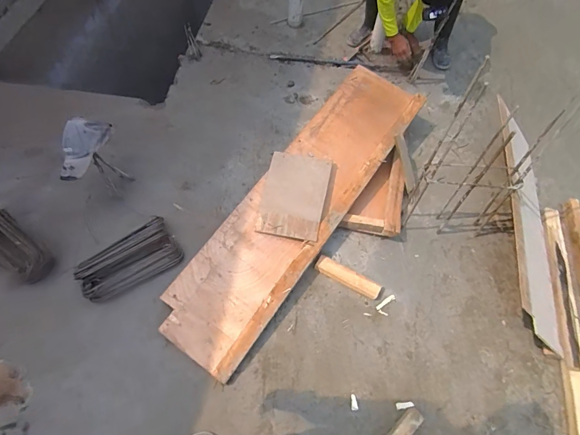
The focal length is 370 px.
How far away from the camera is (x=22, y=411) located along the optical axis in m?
1.25

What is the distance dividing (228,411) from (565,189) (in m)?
2.02

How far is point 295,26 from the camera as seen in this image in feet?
8.63

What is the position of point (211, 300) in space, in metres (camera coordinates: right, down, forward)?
(-0.309, 0.325, 1.443)

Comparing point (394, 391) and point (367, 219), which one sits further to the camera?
point (367, 219)

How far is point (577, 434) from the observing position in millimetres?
1250

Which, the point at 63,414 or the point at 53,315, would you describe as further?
the point at 53,315

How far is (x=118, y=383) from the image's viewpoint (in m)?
1.28

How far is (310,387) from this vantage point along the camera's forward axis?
131.4 centimetres

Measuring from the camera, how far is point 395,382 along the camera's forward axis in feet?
4.40

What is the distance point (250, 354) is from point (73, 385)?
0.64 metres

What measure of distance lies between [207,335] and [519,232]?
1196mm

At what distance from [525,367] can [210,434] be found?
3.855 feet

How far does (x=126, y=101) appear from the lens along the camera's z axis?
84.56 inches

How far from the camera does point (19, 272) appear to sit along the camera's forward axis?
1.50m

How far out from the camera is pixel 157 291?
4.902 feet

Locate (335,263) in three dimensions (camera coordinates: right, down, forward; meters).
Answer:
(0.194, 0.196, 1.570)

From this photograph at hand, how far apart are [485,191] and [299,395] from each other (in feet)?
3.75

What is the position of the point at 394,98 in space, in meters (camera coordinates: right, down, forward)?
(0.541, -0.619, 1.906)

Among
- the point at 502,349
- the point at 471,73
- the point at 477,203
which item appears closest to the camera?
the point at 502,349

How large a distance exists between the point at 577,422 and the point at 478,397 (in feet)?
1.07

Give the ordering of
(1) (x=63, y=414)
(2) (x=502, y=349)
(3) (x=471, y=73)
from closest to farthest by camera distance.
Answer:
(1) (x=63, y=414)
(2) (x=502, y=349)
(3) (x=471, y=73)
